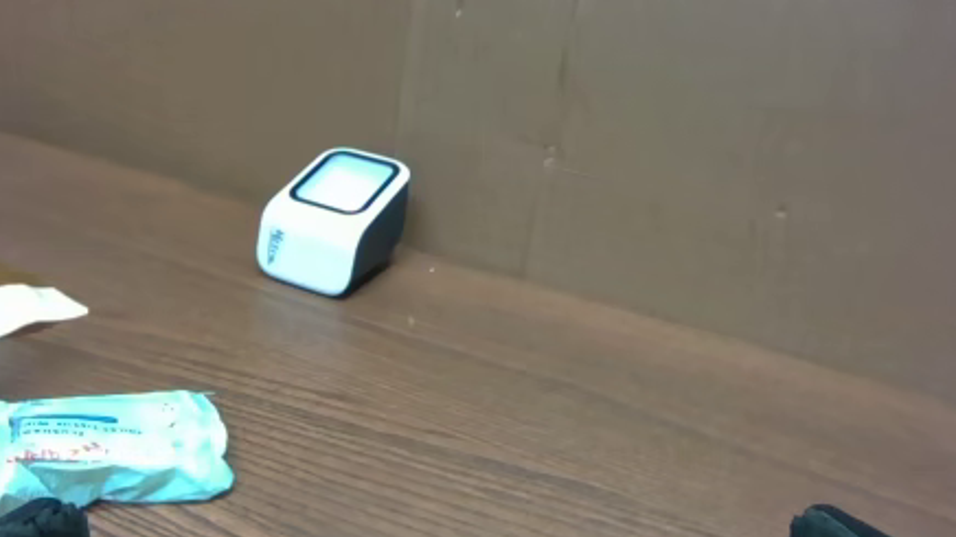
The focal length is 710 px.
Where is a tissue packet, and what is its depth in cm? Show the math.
Pixel: (128, 448)
Endpoints: (80, 398), (92, 500)
Apparent span = √((92 − 80)² + (500 − 398)²) = 103 px
True span ≈ 5.2 cm
Distance = focal length × true span ÷ apparent span = 710 × 5.2 ÷ 103 = 35.8 cm
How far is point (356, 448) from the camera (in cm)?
41.1
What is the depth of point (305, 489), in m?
0.373
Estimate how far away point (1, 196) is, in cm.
67.9
